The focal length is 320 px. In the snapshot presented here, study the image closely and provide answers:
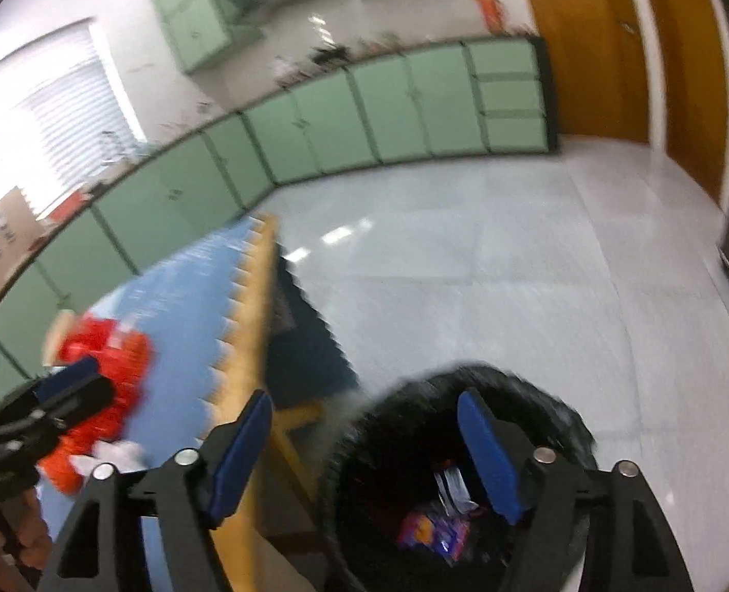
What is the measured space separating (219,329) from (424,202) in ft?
4.447

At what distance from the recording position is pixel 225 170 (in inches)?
77.42

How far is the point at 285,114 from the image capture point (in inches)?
76.35

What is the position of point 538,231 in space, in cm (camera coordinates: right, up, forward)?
(66.4, 25.4, 106.6)

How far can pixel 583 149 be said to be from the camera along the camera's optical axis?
1.542m

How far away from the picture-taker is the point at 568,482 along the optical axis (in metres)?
0.061

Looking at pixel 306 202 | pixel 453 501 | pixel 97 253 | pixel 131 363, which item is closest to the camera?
pixel 131 363

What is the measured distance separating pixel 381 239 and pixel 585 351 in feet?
3.018

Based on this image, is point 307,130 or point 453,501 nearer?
point 453,501

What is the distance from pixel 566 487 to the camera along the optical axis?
0.059 m

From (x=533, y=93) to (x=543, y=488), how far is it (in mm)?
1942

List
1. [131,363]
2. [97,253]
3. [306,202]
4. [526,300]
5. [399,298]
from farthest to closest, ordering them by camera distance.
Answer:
[306,202] → [97,253] → [399,298] → [526,300] → [131,363]

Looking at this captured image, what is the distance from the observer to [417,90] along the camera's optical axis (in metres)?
1.558

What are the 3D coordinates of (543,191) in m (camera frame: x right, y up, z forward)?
(0.848, 0.506, 1.272)

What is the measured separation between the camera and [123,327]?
30.0 cm

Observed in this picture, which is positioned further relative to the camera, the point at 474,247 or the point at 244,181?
the point at 244,181

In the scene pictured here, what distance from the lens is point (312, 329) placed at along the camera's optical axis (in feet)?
2.273

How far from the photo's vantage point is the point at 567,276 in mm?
864

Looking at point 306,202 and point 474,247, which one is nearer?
point 474,247

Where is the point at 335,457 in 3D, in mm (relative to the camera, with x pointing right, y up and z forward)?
(-37, -205, 366)

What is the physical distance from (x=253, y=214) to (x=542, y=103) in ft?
6.804

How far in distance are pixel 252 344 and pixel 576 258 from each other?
41.52 inches

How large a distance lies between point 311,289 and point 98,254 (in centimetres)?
119.5
